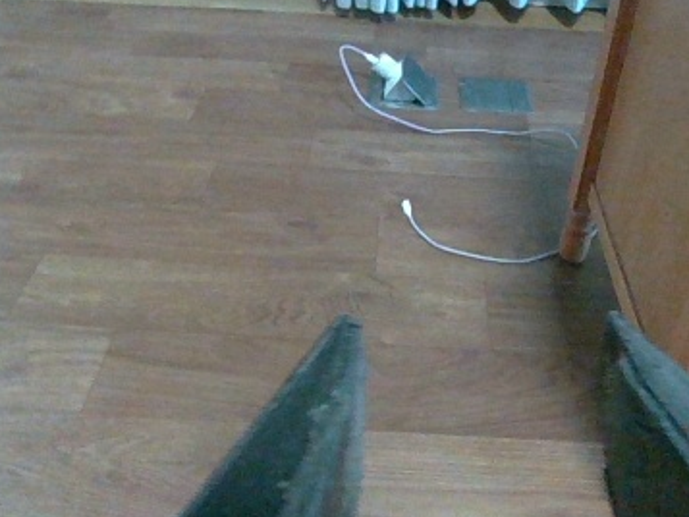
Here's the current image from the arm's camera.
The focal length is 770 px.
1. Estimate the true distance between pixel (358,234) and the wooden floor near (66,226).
375 mm.
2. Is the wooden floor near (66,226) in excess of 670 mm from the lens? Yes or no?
Yes.
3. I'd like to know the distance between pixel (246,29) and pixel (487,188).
657 mm.
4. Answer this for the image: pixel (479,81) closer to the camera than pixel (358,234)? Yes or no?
No.
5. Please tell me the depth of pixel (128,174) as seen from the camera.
1099 mm.
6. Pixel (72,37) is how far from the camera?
1439 mm.
